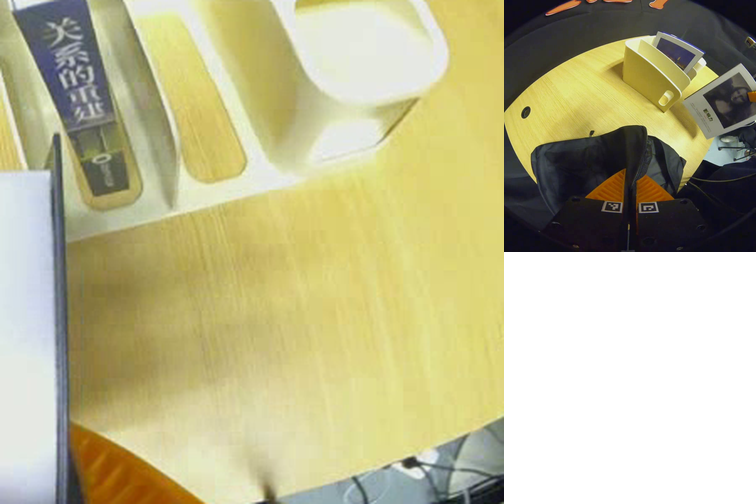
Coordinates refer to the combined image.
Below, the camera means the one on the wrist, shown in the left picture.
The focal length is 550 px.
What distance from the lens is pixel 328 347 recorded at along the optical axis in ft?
1.278

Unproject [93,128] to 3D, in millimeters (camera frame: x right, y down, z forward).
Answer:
(-83, -76, 275)

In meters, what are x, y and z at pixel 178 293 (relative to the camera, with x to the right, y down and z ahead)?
(-0.051, 0.032, 0.381)

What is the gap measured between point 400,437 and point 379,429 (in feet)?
0.075

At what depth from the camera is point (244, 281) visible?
390mm

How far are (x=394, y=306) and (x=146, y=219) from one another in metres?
0.204

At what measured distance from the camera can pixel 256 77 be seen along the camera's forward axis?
36.0 cm

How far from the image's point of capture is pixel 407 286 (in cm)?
40.9

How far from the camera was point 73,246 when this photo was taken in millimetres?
376

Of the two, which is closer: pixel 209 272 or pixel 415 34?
pixel 415 34

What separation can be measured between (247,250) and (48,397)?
28.6cm

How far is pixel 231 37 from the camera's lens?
0.375 metres

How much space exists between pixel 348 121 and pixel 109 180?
0.166 metres

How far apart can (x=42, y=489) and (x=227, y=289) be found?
0.280 meters

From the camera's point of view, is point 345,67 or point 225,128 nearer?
point 345,67

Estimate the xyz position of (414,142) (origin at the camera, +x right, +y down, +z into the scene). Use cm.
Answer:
(14.7, -9.6, 43.8)

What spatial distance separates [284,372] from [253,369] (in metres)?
0.024

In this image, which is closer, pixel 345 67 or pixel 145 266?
pixel 345 67

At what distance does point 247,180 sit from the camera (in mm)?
406

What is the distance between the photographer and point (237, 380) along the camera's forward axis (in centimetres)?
37.4

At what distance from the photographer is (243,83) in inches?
15.66
